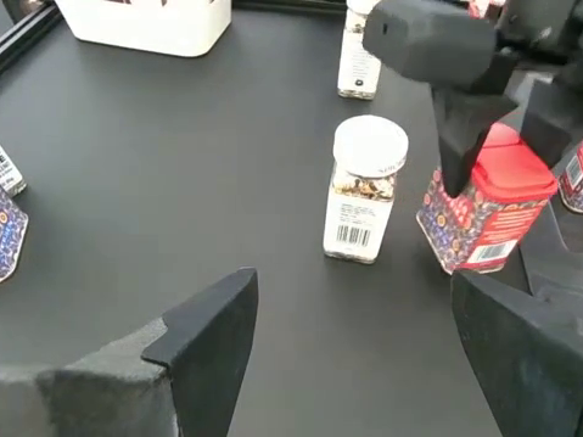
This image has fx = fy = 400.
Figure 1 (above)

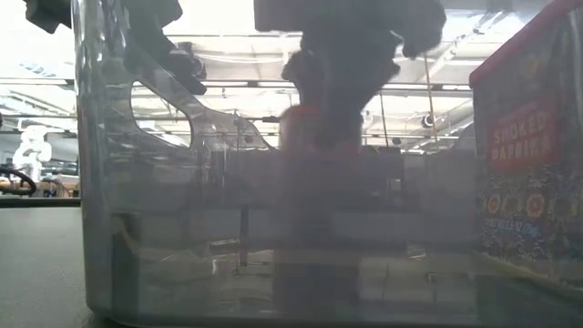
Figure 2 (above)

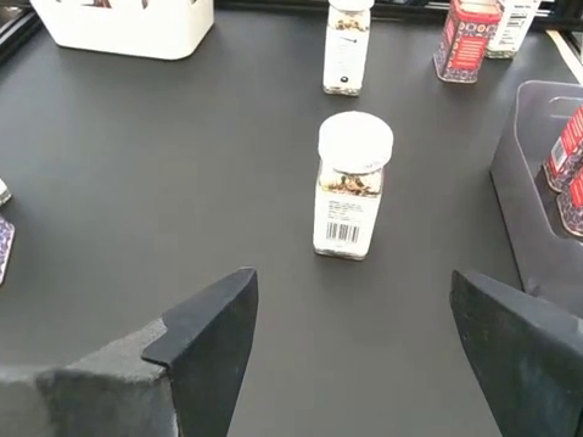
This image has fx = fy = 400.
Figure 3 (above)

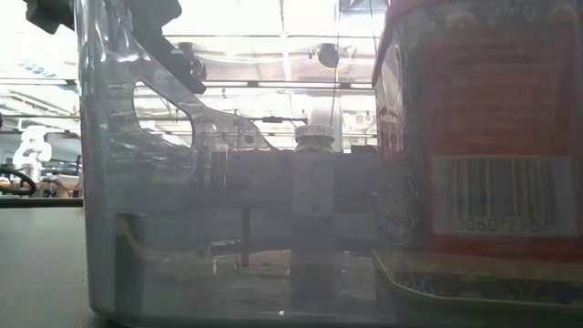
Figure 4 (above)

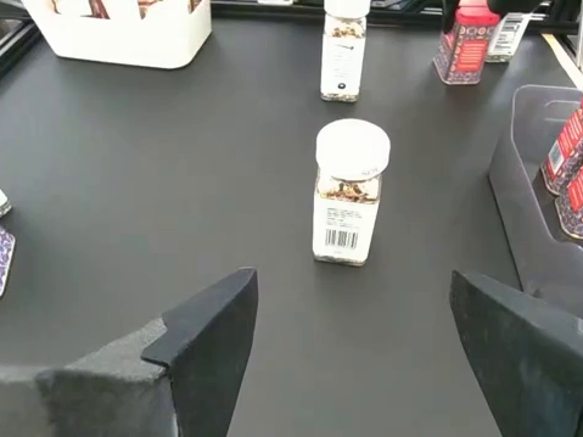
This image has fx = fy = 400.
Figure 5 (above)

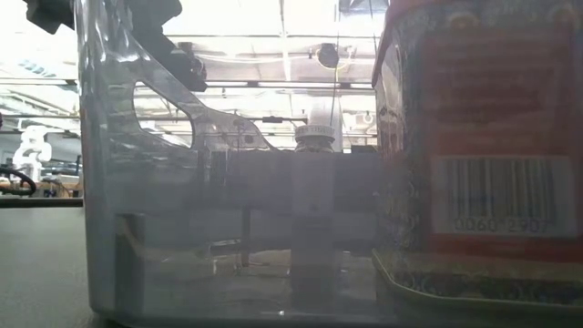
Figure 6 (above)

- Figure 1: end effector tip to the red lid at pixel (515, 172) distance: 0.16 meters
